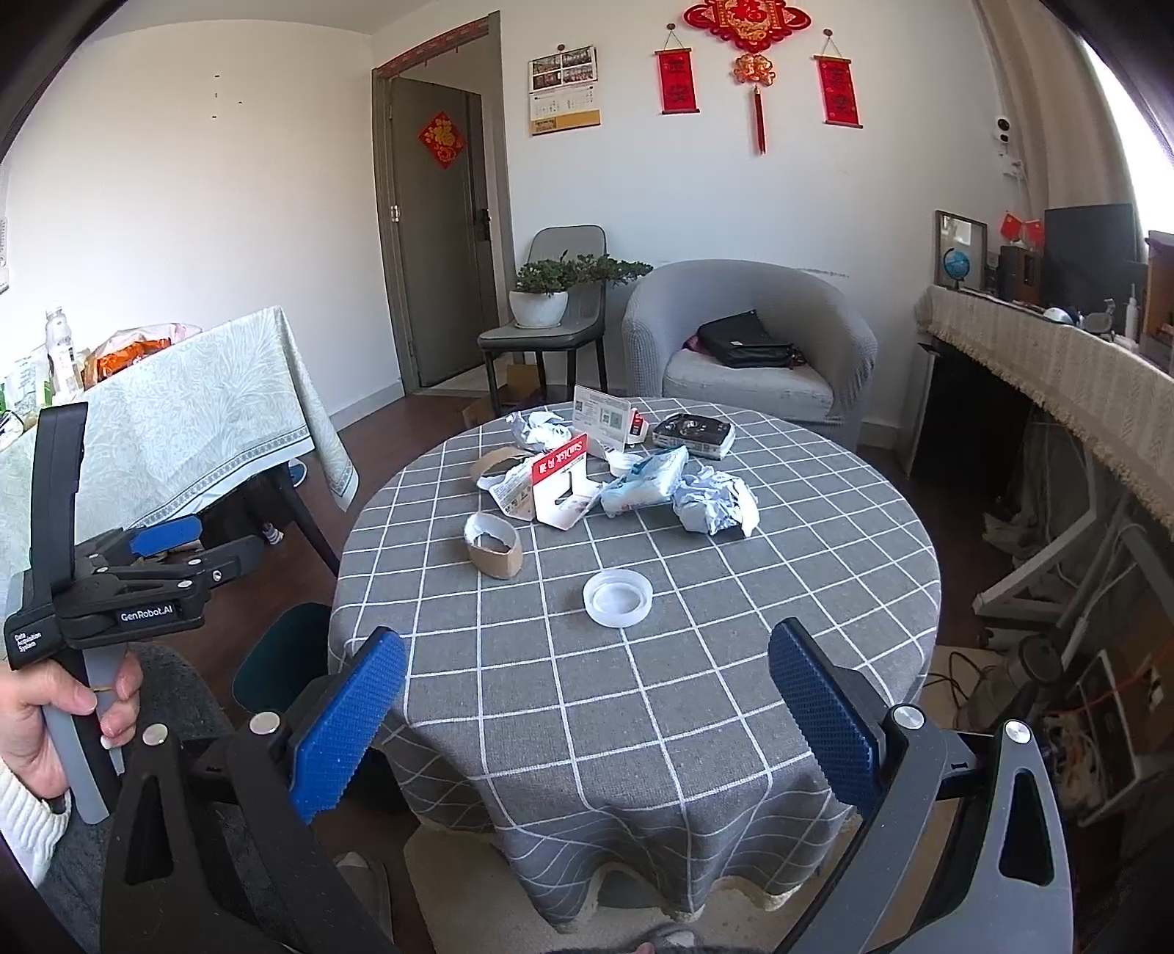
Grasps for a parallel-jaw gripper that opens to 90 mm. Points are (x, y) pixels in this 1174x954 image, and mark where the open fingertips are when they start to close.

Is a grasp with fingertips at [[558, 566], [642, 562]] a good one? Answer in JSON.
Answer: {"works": false, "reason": "misses"}

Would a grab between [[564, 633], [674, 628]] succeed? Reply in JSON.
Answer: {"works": false, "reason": "slips"}

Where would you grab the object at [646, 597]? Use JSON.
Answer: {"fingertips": [[566, 602], [670, 600]]}

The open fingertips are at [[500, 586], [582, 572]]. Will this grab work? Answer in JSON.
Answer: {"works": false, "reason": "slips"}

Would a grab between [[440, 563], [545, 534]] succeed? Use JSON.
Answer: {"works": true}

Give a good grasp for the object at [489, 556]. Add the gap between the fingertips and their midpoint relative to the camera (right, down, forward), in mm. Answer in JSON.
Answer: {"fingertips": [[454, 558], [533, 540]], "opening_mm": 57, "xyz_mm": [-64, 38, 310]}

